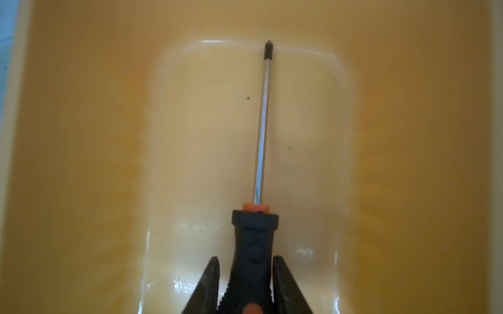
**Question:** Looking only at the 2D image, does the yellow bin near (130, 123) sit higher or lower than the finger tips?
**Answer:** higher

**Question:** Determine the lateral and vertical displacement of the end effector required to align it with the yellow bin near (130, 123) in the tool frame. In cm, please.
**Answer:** 7.3 left, then 5.9 up

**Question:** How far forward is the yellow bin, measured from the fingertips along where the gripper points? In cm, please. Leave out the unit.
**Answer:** 4.2

